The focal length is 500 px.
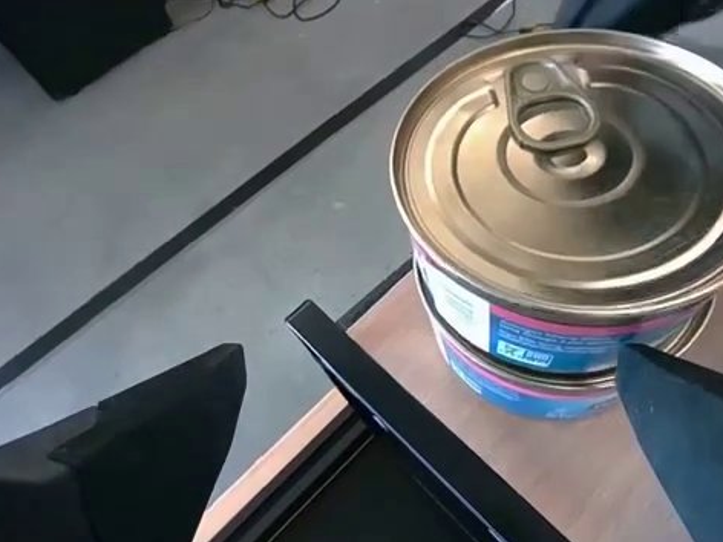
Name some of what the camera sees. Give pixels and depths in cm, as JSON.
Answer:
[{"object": "stacked tins", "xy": [547, 346], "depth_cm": 11.2}]

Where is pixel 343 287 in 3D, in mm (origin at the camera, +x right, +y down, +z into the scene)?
(-46, 45, 1356)

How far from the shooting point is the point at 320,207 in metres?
1.523

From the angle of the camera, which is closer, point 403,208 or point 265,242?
point 403,208

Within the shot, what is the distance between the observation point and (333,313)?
132.0 centimetres

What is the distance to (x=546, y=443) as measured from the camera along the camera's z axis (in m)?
0.158

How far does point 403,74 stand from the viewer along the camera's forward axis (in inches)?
70.10

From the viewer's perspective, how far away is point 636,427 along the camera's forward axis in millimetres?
96

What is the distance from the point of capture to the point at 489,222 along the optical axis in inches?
4.39

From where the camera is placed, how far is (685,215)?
103 millimetres

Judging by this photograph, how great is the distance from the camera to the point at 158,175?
5.795 feet

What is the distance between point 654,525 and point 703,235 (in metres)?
0.094

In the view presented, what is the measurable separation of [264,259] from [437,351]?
1.321 meters

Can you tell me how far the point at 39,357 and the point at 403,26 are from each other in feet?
5.549

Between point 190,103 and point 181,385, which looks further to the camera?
point 190,103

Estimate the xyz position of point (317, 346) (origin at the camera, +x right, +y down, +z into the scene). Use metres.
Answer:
(-0.014, 0.024, 0.160)

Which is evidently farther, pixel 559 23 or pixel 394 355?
pixel 394 355
